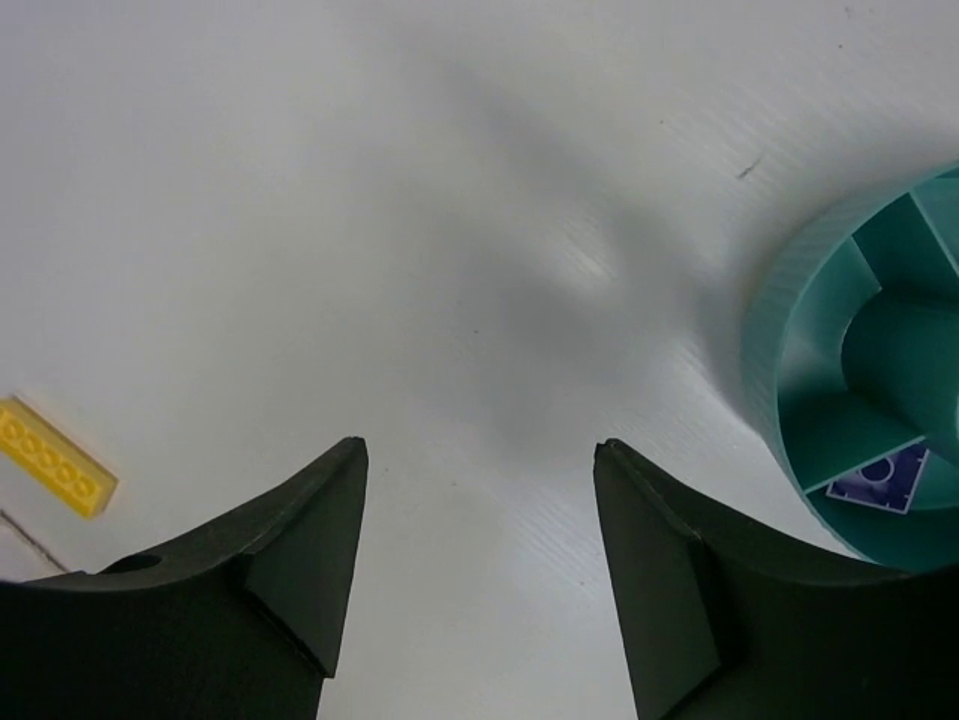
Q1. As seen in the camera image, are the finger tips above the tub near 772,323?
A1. no

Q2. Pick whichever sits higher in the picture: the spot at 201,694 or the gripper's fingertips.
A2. the gripper's fingertips

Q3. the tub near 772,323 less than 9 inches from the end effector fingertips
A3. yes

